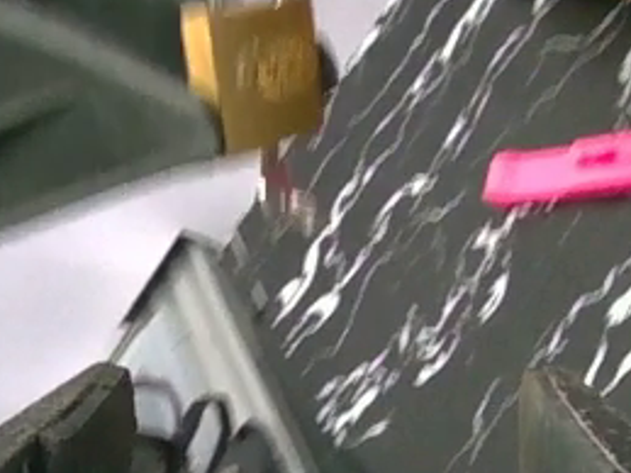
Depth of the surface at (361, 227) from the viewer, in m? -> 0.693m
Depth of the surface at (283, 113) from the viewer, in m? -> 0.224m
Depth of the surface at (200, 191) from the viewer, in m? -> 0.871m
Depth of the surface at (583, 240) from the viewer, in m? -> 0.532m
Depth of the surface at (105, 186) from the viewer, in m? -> 0.230m
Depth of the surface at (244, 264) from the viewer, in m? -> 0.793m
